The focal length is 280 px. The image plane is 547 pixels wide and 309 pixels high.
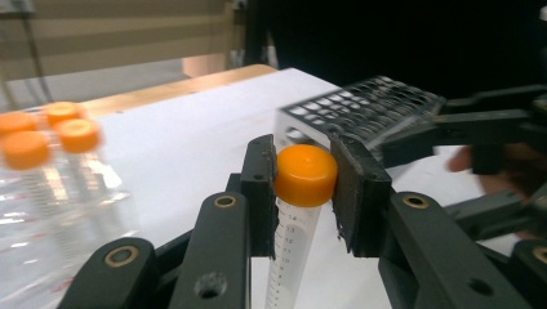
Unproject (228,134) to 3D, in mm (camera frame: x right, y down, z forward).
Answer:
(-60, -27, 390)

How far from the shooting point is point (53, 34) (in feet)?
3.914

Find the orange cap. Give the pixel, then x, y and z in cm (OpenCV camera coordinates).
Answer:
(306, 174), at (1.2, 0.7, 9.4)

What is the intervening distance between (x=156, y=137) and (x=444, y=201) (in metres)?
0.363

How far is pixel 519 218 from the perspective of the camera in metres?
0.125

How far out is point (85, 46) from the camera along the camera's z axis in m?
1.294

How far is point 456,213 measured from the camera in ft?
0.413

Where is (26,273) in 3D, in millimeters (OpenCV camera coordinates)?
(-145, 71, 164)

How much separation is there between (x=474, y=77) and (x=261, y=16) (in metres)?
1.022

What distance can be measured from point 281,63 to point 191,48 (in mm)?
549

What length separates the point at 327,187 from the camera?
96 mm

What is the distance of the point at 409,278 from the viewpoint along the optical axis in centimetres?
6.8

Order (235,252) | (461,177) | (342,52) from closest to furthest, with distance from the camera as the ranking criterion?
(235,252)
(461,177)
(342,52)

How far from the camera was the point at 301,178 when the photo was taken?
0.307 ft

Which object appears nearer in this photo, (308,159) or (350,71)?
(308,159)

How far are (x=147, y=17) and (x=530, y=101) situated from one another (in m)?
1.605

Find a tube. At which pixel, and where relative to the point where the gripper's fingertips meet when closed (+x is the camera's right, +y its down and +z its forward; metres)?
[293, 251], offset (-0.002, 0.034, 0.003)

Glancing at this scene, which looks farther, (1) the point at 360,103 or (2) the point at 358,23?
(2) the point at 358,23

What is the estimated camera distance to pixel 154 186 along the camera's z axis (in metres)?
0.291
